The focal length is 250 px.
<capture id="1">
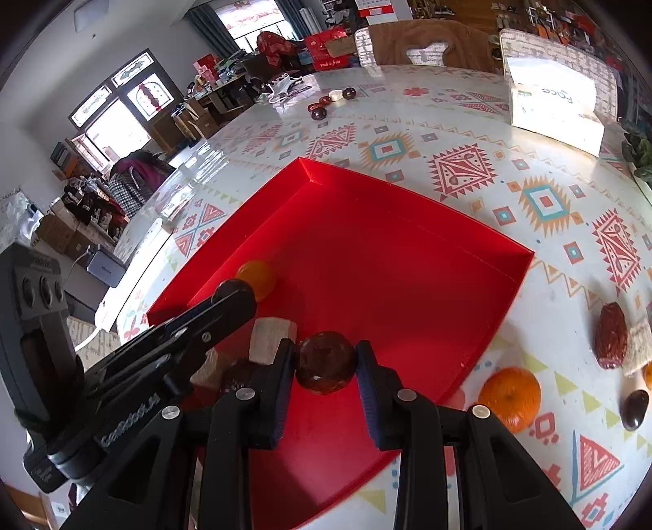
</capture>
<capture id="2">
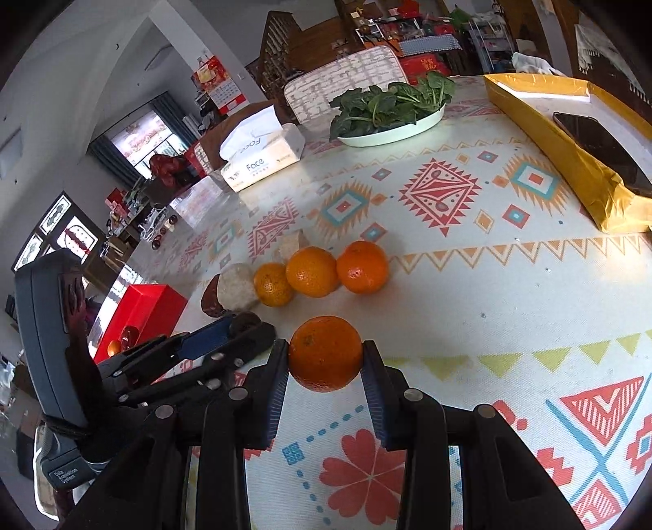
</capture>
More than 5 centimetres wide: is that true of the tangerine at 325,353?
No.
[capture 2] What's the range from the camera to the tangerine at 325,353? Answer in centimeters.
10.1
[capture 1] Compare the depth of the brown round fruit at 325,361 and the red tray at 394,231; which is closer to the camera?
brown round fruit
